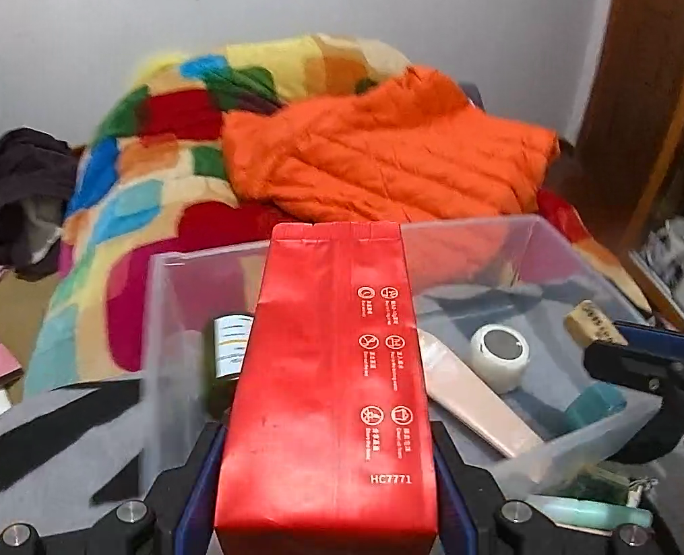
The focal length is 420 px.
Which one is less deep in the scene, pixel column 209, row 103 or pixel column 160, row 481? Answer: Pixel column 160, row 481 is closest.
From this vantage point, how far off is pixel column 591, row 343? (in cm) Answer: Its depth is about 16.1 cm.
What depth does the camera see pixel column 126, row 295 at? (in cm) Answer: It's roughly 38.1 cm from the lens.
